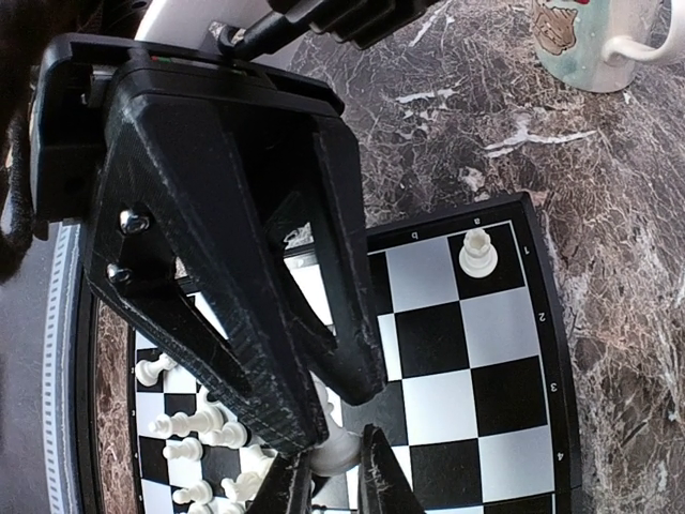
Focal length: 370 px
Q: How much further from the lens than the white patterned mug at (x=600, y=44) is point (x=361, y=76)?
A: 4.5 in
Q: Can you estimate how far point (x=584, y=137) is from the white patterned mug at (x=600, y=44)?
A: 2.2 in
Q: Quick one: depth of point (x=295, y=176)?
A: 3.9 in
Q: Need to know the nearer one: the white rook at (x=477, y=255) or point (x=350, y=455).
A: point (x=350, y=455)
